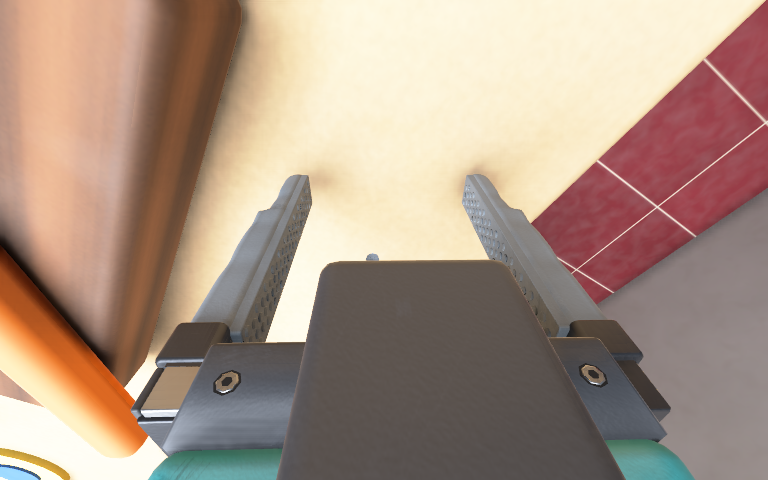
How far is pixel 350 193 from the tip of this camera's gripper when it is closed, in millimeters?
25

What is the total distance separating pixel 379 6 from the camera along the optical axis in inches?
5.17

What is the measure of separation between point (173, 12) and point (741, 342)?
127.1 cm

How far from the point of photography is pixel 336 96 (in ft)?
0.498

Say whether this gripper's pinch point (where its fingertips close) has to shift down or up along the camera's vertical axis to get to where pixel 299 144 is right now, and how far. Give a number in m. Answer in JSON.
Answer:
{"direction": "up", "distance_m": 0.024}

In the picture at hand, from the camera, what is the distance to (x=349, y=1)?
0.429 feet

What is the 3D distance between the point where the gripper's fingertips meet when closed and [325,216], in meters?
0.046

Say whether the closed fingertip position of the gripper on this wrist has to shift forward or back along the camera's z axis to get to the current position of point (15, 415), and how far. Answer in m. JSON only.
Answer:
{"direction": "forward", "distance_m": 0.195}

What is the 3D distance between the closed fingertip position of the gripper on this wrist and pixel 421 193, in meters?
0.023

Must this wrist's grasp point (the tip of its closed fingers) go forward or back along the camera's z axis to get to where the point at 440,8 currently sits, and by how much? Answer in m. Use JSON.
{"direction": "back", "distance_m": 0.036}

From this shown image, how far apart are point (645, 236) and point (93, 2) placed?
1333mm

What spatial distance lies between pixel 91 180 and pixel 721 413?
4.113 ft

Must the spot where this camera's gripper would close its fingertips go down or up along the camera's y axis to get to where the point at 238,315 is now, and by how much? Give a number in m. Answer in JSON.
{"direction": "down", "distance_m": 0.047}

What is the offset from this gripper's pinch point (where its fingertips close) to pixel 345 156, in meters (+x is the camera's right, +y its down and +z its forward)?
(-0.023, -0.018, 0.002)

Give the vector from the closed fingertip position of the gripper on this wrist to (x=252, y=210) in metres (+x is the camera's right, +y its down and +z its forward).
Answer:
(-0.082, 0.009, 0.024)

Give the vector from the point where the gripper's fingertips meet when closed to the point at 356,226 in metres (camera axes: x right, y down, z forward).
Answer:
(-0.019, 0.019, 0.026)

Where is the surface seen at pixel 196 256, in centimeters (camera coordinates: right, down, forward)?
(-12.8, 1.1, 21.3)

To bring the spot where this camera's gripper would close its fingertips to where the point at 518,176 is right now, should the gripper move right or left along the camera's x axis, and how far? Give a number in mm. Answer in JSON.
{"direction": "right", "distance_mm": 71}

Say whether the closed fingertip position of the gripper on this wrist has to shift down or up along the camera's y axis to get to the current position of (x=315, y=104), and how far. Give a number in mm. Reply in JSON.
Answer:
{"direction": "up", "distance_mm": 40}

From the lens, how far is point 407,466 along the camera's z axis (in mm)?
27
